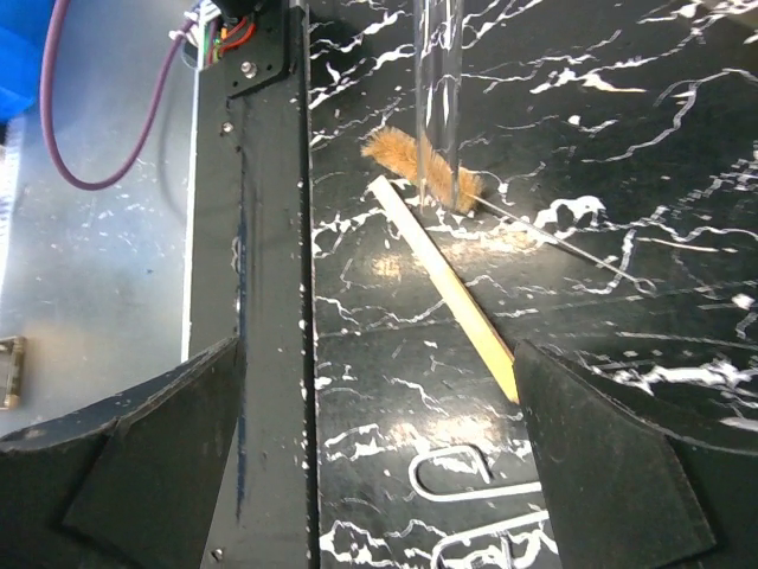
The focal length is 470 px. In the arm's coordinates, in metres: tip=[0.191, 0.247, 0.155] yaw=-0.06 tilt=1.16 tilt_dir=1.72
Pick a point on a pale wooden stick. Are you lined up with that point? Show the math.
Pale wooden stick: at (486, 338)
Going straight down, the gripper lands at: (488, 373)
Error right in the picture ~ 0.004 m
Error up in the picture ~ 0.018 m
Picture right, in the arm's axes = (cos(yaw), sin(yaw)) = (cos(-0.06), sin(-0.06)) = (0.998, -0.060)
Picture up, in the arm's axes = (-sin(yaw), cos(yaw)) = (0.060, 0.998)
Move = error right * picture right + error up * picture up = 0.004 * (0.998, -0.060) + 0.018 * (0.060, 0.998) = (0.005, 0.018) m
Goal = tip + move = (0.191, 0.247) + (0.005, 0.018) = (0.196, 0.265) m
Distance to move = sqrt(0.005**2 + 0.018**2) = 0.019 m
Lined up (within 0.02 m)? 0.019 < 0.02, so yes
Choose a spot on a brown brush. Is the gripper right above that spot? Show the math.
Brown brush: at (391, 147)
Going straight down, the gripper lands at: (488, 373)
Error right in the picture ~ -0.050 m
Error up in the picture ~ 0.150 m
Picture right, in the arm's axes = (cos(yaw), sin(yaw)) = (cos(-0.06), sin(-0.06)) = (0.998, -0.060)
Picture up, in the arm's axes = (-sin(yaw), cos(yaw)) = (0.060, 0.998)
Move = error right * picture right + error up * picture up = -0.050 * (0.998, -0.060) + 0.150 * (0.060, 0.998) = (-0.041, 0.153) m
Goal = tip + move = (0.191, 0.247) + (-0.041, 0.153) = (0.150, 0.400) m
Distance to move = sqrt((-0.041)**2 + 0.153**2) = 0.158 m
Lined up (within 0.02 m)? 0.158 >= 0.02, so no
